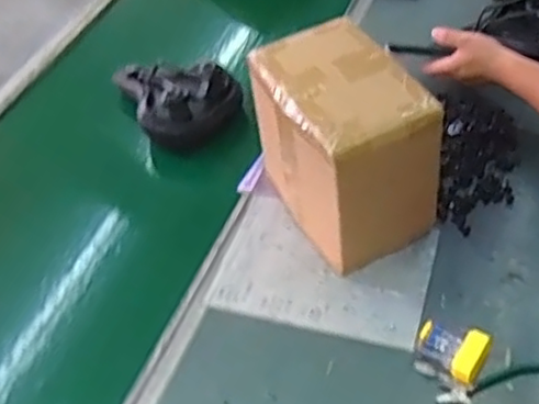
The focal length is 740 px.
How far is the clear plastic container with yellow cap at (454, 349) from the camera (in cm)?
94.7
